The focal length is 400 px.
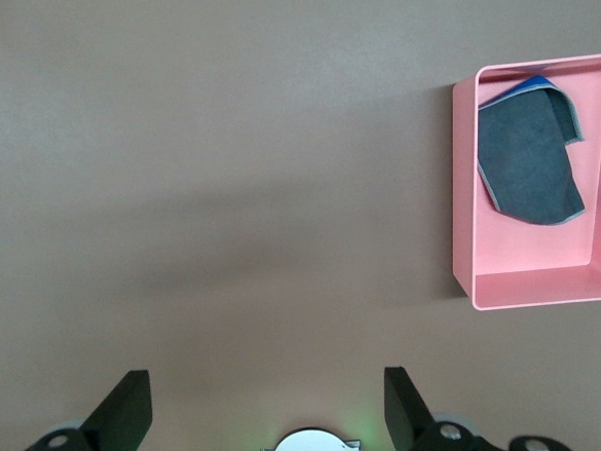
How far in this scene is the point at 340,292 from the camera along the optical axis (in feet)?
2.147

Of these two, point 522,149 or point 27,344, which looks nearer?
point 522,149

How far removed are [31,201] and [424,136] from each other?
0.616m

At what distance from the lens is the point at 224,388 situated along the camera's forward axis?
701 mm

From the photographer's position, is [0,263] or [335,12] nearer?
[335,12]

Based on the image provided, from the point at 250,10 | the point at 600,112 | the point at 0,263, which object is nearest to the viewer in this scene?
the point at 250,10

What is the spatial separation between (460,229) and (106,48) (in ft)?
1.879

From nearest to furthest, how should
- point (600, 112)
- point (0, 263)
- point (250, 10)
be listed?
point (250, 10) < point (600, 112) < point (0, 263)

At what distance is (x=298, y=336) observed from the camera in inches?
26.57

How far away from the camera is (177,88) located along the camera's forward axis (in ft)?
1.882

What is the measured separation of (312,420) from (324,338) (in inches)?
6.69

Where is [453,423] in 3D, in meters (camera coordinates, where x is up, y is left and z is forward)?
(-0.054, -0.042, 0.107)

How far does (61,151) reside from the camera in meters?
0.596

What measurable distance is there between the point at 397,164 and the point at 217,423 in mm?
558

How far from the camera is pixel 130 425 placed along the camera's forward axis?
131 millimetres

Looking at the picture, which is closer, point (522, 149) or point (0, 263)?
point (522, 149)

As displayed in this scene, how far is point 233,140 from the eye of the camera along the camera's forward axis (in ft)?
1.941

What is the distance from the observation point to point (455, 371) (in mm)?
691

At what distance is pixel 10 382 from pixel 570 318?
98.4cm

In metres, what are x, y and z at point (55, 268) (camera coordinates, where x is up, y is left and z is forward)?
(-0.071, 0.403, 0.644)

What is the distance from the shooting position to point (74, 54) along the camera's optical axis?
562 mm

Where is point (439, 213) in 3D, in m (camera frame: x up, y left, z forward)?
(0.019, -0.216, 0.621)

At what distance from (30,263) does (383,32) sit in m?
0.657
